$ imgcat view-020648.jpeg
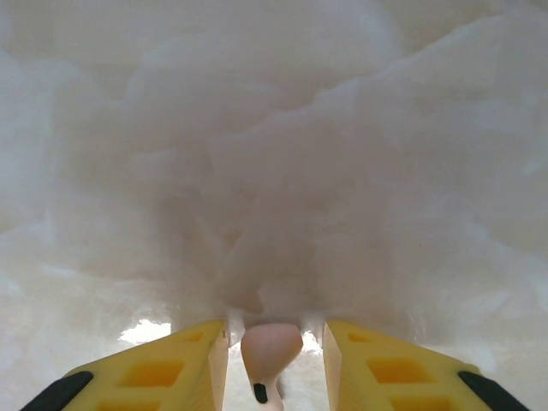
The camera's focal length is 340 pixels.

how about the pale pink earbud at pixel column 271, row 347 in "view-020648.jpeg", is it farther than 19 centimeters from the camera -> No
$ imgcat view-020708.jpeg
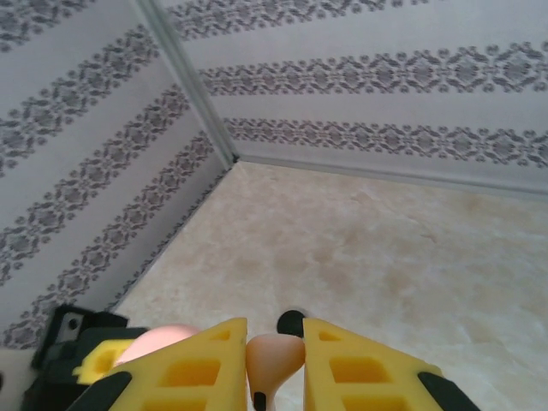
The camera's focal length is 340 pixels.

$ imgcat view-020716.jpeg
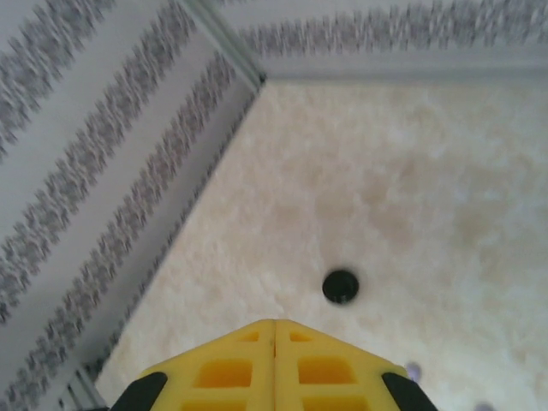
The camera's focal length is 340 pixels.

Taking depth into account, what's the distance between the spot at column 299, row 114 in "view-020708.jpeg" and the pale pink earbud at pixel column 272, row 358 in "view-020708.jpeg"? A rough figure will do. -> 67 centimeters
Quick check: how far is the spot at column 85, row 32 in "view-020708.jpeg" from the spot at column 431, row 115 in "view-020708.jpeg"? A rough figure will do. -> 63 centimeters
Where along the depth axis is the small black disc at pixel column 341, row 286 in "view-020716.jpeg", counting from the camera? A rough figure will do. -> 43 centimeters
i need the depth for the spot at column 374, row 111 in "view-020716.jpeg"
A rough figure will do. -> 55 centimeters
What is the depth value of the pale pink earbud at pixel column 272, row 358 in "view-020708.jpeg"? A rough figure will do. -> 9 centimeters
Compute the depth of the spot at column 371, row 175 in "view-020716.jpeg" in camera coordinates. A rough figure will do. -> 50 centimeters
